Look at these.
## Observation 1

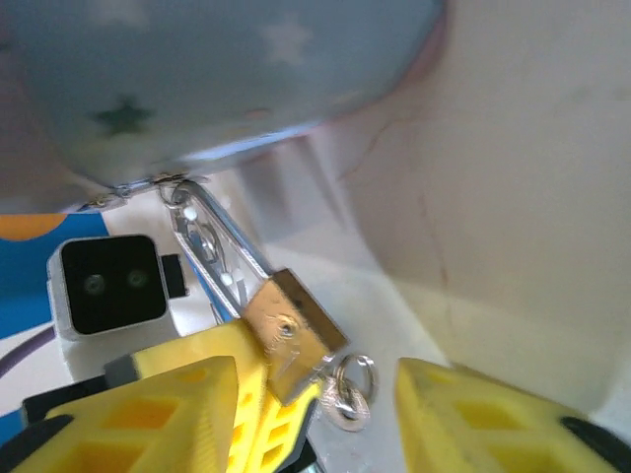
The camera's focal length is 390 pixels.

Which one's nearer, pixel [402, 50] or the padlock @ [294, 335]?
Pixel [402, 50].
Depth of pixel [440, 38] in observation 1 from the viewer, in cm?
6.3 centimetres.
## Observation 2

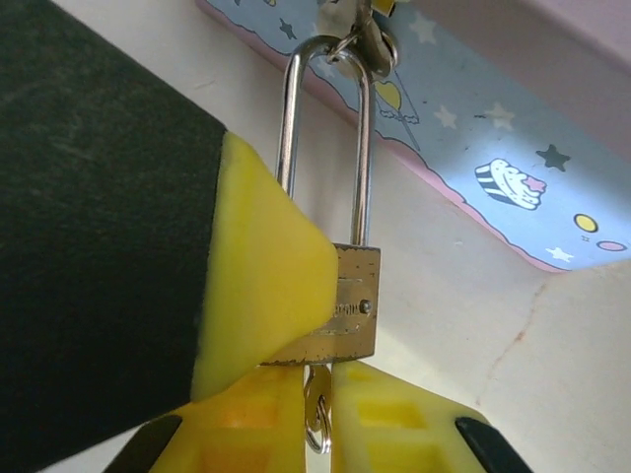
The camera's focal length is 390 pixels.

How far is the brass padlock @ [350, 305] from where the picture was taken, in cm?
8.3 centimetres.
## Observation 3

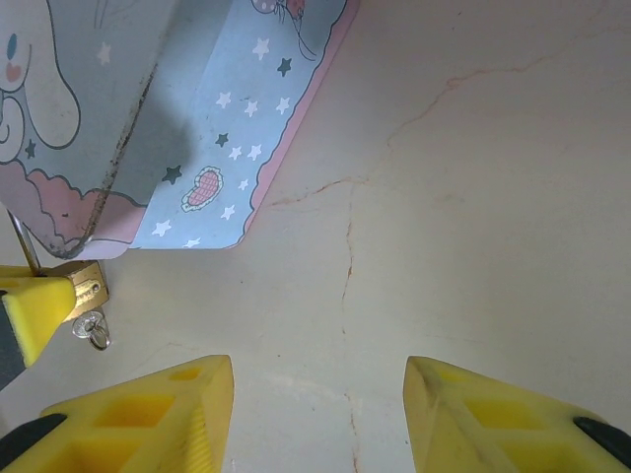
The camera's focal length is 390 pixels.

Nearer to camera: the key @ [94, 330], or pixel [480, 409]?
Pixel [480, 409].
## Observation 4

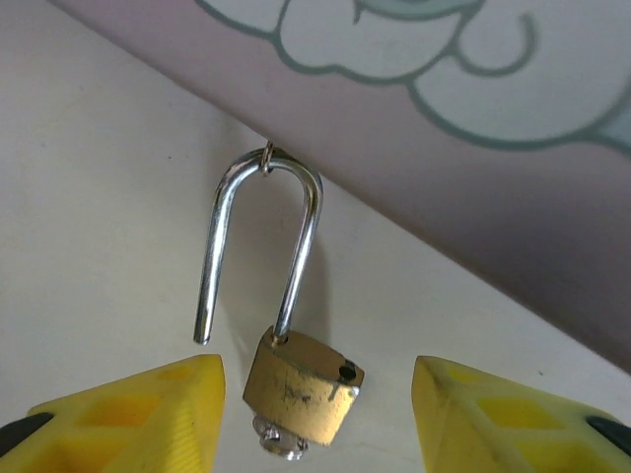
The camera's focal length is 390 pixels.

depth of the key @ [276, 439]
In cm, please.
11.6 centimetres.
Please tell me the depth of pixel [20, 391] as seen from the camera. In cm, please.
16.1 centimetres.
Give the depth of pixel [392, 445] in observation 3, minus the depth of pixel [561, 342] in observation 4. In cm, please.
3.8 centimetres.
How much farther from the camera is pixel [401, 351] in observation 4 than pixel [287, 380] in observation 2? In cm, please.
3.7 centimetres.
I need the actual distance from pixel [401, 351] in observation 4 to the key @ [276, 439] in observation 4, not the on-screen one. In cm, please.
4.6 centimetres.
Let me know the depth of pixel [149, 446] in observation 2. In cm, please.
5.6 centimetres.
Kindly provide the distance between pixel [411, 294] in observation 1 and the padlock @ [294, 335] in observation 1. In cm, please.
3.2 centimetres.
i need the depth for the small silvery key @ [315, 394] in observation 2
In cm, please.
8.7 centimetres.
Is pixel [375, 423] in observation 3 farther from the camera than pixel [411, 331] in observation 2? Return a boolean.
True
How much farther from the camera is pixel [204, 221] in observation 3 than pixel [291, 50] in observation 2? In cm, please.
2.1 centimetres.
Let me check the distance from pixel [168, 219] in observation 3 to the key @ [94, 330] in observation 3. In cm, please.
13.7 centimetres.
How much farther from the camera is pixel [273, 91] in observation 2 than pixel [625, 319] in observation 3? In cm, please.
2.6 centimetres.
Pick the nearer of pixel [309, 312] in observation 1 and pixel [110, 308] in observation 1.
Pixel [309, 312] in observation 1.
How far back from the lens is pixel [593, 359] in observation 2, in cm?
11.4 centimetres.
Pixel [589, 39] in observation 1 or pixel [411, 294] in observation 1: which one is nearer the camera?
Pixel [589, 39] in observation 1.
